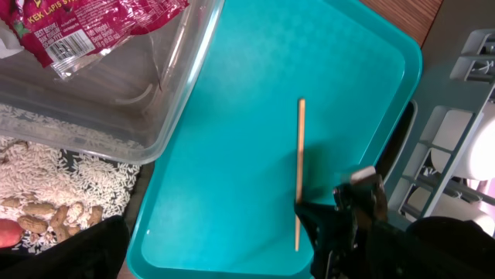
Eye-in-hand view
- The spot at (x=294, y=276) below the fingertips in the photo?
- Yes.
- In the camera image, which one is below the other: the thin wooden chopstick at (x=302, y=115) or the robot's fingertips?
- The robot's fingertips appear below the thin wooden chopstick at (x=302, y=115) in the camera image.
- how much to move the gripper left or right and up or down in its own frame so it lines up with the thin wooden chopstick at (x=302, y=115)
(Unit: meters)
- Go 0.070 m to the right and 0.043 m down.
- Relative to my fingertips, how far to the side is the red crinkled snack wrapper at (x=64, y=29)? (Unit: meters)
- Looks like 0.145 m to the left.
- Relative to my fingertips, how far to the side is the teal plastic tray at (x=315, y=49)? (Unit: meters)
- Looks like 0.082 m to the right.
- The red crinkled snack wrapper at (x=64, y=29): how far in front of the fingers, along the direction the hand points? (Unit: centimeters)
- The red crinkled snack wrapper at (x=64, y=29): 14.4 cm.
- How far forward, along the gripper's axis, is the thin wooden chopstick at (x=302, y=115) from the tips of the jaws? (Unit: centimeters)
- Looks like 23.8 cm.
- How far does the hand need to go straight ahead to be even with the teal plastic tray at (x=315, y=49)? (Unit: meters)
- Approx. 0.252 m.
